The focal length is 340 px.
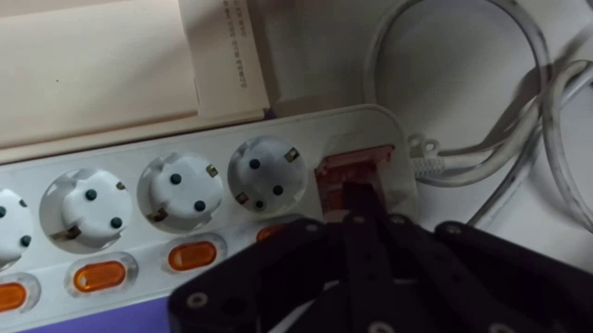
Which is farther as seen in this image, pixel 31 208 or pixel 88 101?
pixel 88 101

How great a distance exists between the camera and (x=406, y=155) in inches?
7.13

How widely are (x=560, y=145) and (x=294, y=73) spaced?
0.553ft

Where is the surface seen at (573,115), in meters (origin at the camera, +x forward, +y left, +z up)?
(0.243, -0.197, 0.038)

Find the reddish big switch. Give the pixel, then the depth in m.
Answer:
(345, 169), 0.176 m

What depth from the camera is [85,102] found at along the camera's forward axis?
193mm

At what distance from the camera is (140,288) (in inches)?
6.24

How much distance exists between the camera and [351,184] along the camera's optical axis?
0.543 ft

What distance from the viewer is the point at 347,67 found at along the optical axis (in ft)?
0.73

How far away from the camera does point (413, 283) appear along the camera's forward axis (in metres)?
0.10

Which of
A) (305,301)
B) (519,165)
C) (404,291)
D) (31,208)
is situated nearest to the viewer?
(404,291)

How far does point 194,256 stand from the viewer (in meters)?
0.16

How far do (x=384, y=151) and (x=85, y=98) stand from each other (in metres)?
0.17

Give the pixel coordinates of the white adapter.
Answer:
[227, 217]

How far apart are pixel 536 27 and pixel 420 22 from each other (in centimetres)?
8.7

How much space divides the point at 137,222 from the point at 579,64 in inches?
11.07

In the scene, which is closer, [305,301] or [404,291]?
[404,291]

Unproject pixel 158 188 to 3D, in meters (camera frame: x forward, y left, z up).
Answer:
(0.171, 0.070, -0.010)

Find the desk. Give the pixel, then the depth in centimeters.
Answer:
(431,60), 23.1 centimeters

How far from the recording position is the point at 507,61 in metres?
0.24

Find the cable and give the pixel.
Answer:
[463,161]
